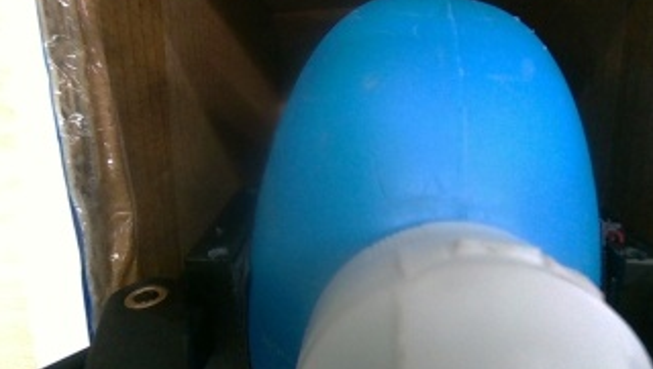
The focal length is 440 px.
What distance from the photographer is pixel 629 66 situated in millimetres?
83

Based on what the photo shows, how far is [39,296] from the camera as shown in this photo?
262 mm

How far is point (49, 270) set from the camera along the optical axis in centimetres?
25.7

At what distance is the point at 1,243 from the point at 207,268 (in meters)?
0.248

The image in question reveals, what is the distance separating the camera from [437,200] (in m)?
0.070

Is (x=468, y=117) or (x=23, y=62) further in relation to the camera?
(x=23, y=62)

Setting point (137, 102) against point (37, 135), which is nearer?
point (137, 102)

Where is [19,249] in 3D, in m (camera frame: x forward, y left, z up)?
(0.262, 0.172, -0.037)

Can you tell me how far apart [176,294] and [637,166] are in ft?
0.268

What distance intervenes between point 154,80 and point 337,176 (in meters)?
0.038

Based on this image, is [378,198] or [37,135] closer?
[378,198]

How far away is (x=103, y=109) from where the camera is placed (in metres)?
0.065

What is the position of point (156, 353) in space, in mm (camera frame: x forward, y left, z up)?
(63, 23, -23)

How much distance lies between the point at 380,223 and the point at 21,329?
28.3 centimetres

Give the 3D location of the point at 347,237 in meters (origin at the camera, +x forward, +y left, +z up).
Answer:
(0.072, -0.004, -0.009)

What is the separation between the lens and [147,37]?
80mm

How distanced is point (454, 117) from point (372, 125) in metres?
0.014

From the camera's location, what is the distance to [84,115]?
6.3 centimetres

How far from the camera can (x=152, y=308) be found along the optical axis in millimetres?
70

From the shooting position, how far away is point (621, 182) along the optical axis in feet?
0.251

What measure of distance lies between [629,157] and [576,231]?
0.016 metres
